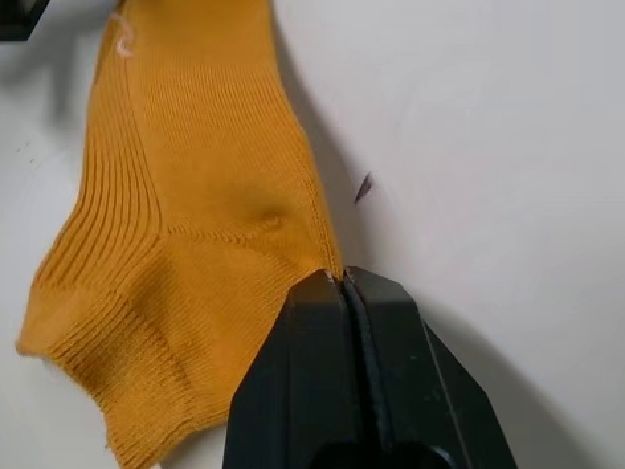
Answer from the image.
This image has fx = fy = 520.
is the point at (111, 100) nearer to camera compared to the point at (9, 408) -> no
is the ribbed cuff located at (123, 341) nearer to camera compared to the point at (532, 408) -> no
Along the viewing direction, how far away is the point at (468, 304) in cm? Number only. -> 9.9
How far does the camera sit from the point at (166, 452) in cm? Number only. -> 10.6
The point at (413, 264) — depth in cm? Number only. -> 10.6
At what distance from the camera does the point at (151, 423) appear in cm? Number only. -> 10.9
